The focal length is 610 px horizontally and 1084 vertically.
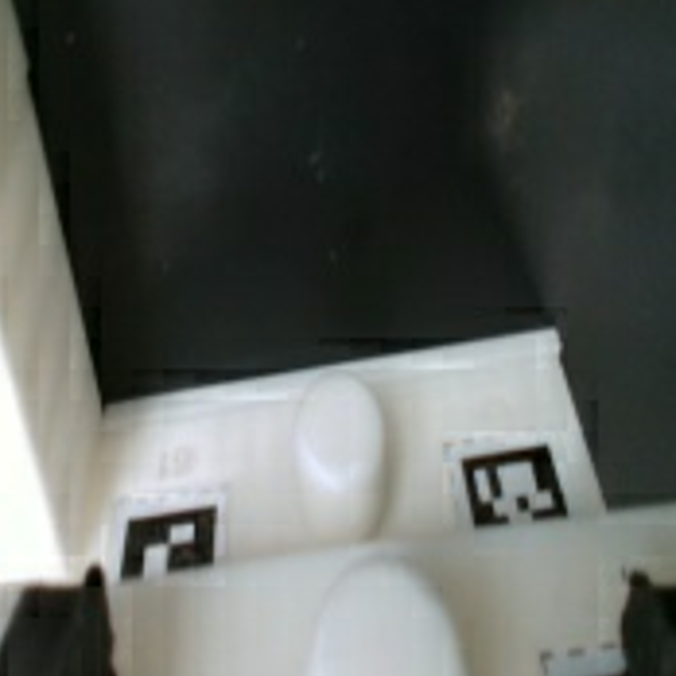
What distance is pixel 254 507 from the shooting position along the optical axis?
0.456 ft

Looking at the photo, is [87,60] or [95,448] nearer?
[87,60]

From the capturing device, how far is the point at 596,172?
14.0 centimetres

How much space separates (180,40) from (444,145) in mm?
57

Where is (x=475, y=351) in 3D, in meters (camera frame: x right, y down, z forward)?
(0.035, 0.002, 0.155)

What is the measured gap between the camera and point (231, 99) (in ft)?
0.41

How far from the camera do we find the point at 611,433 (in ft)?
0.57

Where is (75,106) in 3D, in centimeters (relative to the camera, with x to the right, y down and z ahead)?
(-5.3, -2.6, 12.2)

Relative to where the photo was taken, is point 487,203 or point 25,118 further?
point 487,203

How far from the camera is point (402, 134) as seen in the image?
13.2 cm

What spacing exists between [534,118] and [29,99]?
0.342 ft

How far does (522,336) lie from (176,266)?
0.281 feet

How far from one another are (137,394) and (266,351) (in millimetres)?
33

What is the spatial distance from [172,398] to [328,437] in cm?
4.8

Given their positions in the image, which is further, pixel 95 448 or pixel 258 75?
pixel 95 448

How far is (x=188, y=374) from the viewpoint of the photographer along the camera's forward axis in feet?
0.50

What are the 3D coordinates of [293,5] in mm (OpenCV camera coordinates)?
(-9, -37, 119)

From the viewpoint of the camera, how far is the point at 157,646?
100 millimetres

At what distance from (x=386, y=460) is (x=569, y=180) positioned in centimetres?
5.5

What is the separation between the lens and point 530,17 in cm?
12.4

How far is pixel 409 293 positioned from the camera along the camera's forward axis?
0.15 metres
